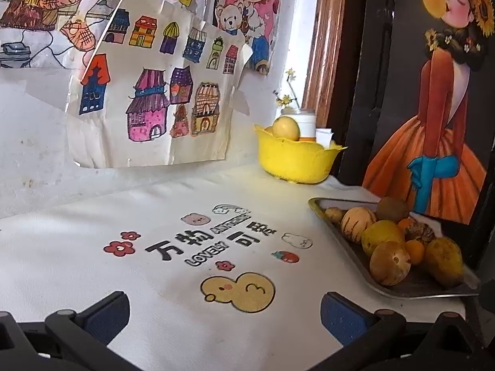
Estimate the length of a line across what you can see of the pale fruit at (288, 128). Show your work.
Physical size ≈ 5.5 cm
Edge pixels: (272, 125), (299, 130)
Apparent size = √((299 - 272)² + (130 - 125)²) = 27 px
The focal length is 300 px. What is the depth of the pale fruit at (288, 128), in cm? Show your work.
Distance = focal length × physical size / apparent size = 300 × 5.5 / 27 = 61.1 cm
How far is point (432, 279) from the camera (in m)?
0.32
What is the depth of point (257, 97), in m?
0.66
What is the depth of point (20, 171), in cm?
29.0
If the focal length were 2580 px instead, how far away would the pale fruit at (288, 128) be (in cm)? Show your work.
Distance = focal length × physical size / apparent size = 2580 × 5.5 / 27 = 525.6 cm
